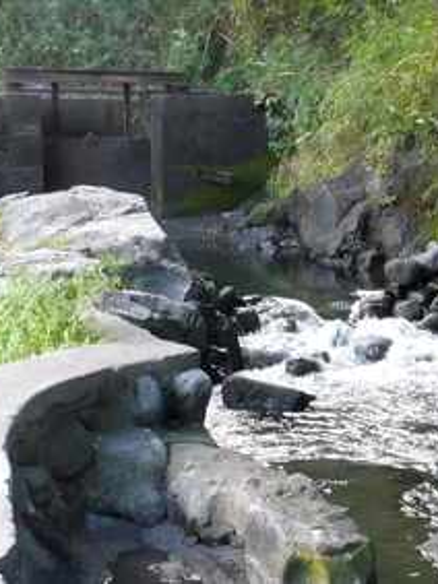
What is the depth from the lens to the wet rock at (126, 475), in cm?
443.4
